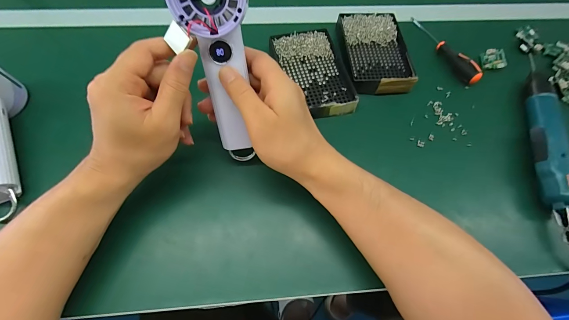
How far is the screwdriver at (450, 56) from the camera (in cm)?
41.4
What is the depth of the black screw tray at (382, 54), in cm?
39.8
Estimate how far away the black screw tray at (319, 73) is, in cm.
38.4
